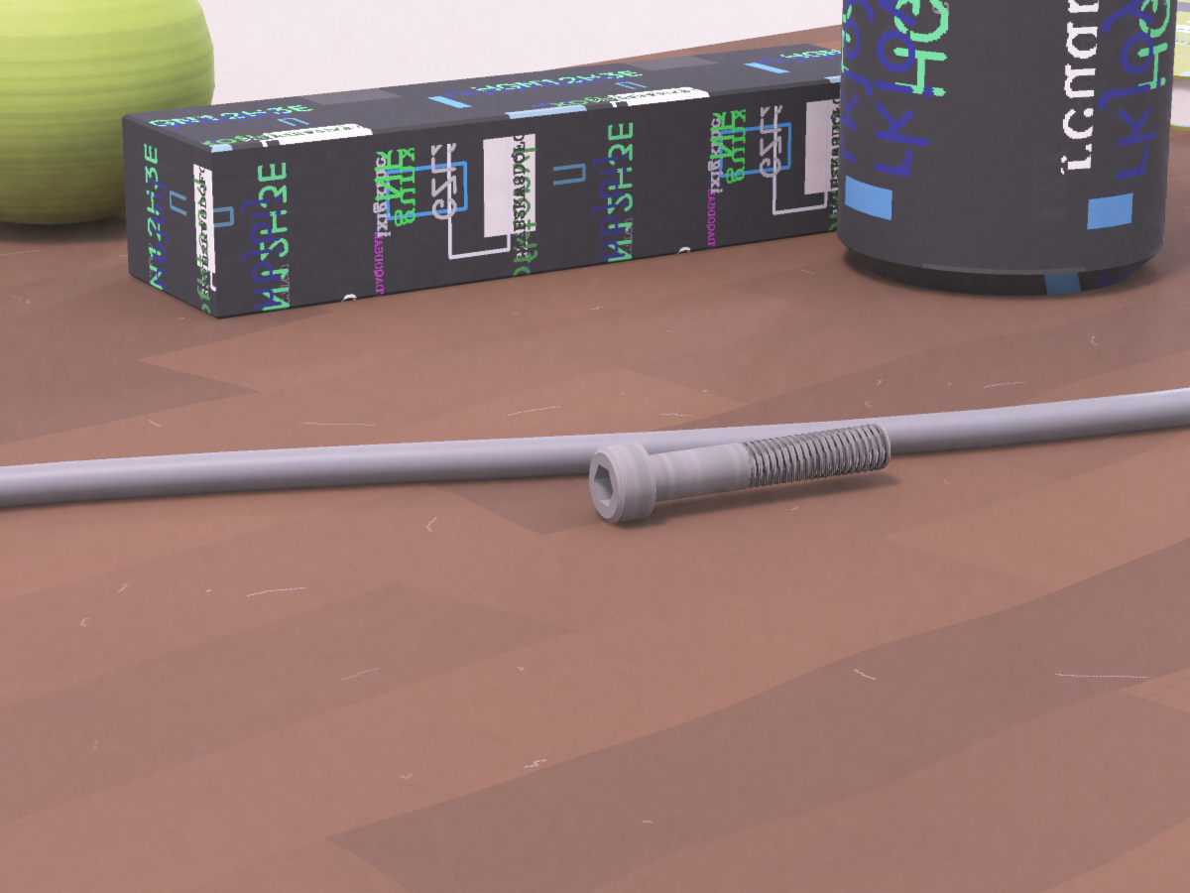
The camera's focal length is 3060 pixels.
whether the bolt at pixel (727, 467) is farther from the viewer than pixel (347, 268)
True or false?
false
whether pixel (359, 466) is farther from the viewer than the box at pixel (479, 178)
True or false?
false
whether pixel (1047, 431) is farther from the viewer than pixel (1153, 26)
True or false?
false
